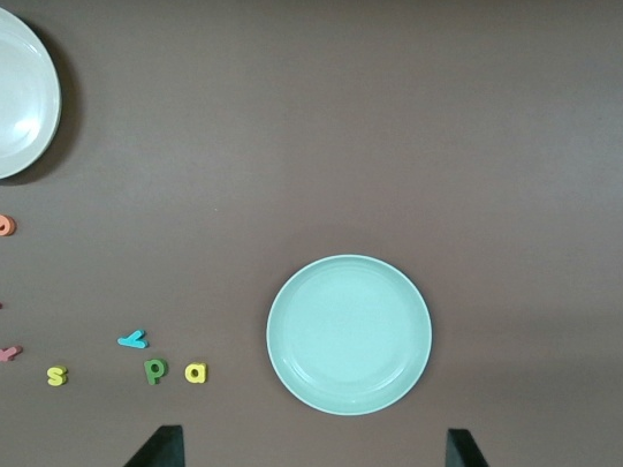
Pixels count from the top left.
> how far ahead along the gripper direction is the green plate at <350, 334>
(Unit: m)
Around 0.389 m forward.
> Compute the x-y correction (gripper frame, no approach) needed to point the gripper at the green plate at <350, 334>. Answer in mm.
Shift 17 mm to the right and 59 mm down.
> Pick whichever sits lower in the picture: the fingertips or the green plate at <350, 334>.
In the picture, the fingertips appear lower than the green plate at <350, 334>.
